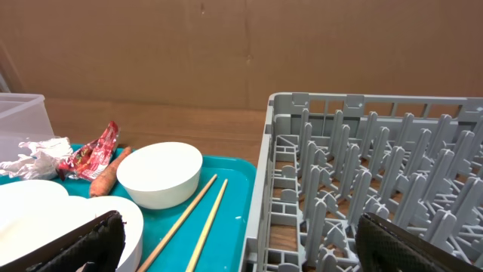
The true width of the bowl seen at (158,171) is 4 inches.
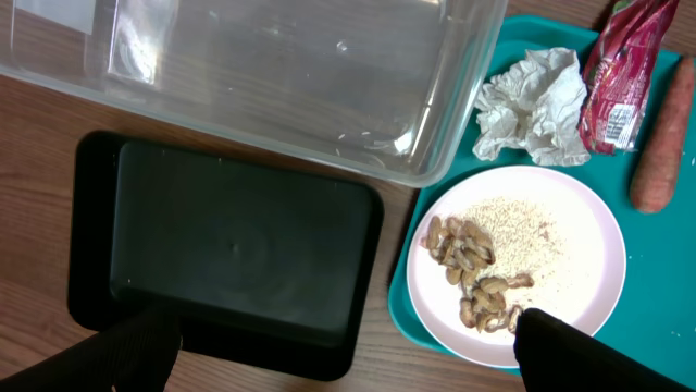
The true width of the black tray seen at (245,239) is 7 inches.
